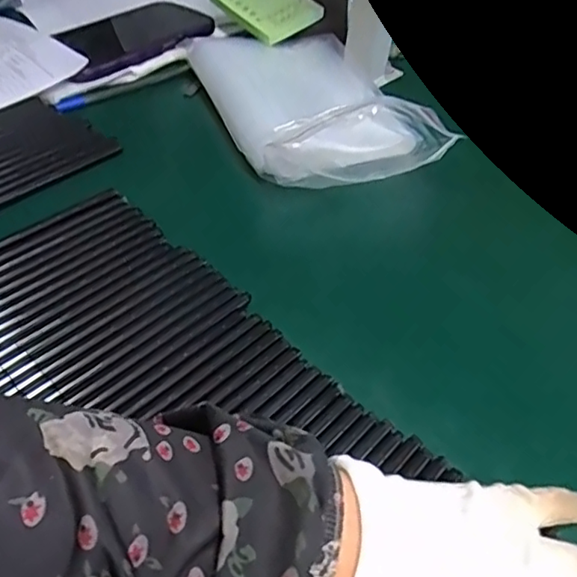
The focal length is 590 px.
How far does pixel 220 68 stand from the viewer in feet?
1.607

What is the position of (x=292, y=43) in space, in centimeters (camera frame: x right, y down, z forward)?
(0.4, -23.7, 57.4)

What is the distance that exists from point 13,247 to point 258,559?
262 millimetres

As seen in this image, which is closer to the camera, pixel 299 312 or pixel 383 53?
pixel 299 312

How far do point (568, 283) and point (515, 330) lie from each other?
55 mm

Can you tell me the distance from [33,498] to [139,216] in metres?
0.253

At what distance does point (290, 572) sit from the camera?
0.601 feet

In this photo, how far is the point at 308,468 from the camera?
0.197 meters

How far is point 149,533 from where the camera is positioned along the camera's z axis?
17.8 cm

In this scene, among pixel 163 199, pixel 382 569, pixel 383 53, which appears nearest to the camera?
pixel 382 569

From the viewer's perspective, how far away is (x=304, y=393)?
311 millimetres

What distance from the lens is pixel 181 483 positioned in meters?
0.189

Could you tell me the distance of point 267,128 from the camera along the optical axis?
434mm

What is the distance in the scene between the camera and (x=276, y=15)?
1.886 ft

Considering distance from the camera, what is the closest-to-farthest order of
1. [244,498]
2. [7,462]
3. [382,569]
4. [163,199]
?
[7,462] < [244,498] < [382,569] < [163,199]

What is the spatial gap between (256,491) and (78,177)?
11.96 inches

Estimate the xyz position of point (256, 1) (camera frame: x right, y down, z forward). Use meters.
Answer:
(-0.031, -0.283, 0.582)

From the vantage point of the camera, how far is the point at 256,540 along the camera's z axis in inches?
7.40

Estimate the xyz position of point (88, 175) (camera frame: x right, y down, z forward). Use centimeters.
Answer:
(-14.4, -8.1, 42.6)

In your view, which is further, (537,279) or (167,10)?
(167,10)

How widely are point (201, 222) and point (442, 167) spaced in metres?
0.186

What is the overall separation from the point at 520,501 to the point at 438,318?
217 mm

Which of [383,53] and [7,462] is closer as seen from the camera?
[7,462]
